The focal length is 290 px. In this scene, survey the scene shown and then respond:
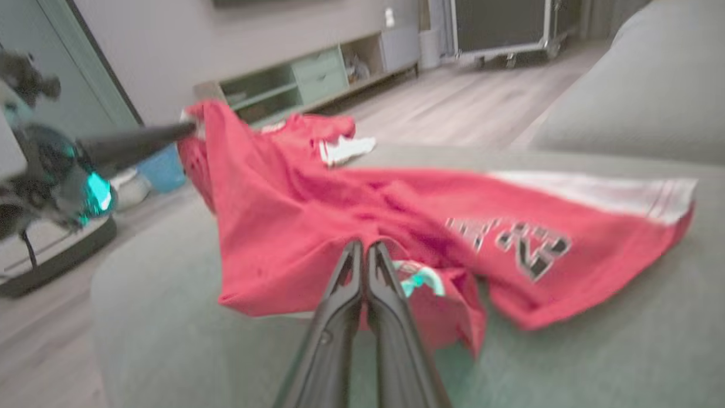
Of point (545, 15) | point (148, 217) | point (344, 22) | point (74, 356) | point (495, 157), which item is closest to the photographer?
point (495, 157)

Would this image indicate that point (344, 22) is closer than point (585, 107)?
No

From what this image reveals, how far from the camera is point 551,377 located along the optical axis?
0.13 meters

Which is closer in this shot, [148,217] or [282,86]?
[148,217]

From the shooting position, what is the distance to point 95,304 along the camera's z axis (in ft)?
1.07

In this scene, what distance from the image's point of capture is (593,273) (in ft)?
0.51

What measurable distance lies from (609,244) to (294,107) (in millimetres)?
2279

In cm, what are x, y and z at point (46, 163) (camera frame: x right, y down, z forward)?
(-20.5, -2.7, 17.9)

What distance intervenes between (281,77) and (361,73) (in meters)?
0.82

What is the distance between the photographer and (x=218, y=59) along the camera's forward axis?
2.03 m

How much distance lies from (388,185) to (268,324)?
5.88 inches

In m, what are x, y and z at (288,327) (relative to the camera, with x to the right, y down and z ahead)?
(-0.054, 0.090, 0.204)

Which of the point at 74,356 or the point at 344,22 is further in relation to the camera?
the point at 344,22

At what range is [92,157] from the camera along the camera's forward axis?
0.662 feet

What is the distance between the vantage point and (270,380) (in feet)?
0.57

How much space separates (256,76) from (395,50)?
1.28 m

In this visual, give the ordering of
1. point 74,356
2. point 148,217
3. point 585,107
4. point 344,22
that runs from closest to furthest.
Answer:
point 585,107 < point 74,356 < point 148,217 < point 344,22

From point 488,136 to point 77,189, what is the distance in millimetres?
1447

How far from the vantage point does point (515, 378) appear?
0.441ft

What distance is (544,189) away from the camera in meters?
0.22

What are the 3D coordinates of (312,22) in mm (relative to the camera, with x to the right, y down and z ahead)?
(-411, -1478, 2453)

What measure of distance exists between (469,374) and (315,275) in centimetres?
9.6

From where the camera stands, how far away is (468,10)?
2.34m
